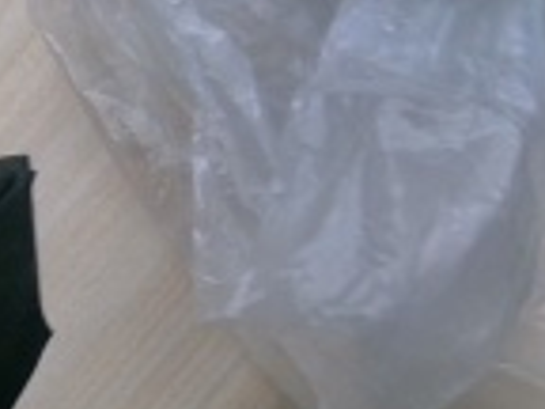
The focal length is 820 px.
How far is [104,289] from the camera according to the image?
170mm

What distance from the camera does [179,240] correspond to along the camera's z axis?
171mm

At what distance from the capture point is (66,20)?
0.183m

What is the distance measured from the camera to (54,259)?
6.77 inches

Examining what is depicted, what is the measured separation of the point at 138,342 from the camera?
0.551 feet

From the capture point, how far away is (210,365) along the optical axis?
166 millimetres

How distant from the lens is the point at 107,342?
0.168 m

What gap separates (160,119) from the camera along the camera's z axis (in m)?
0.172
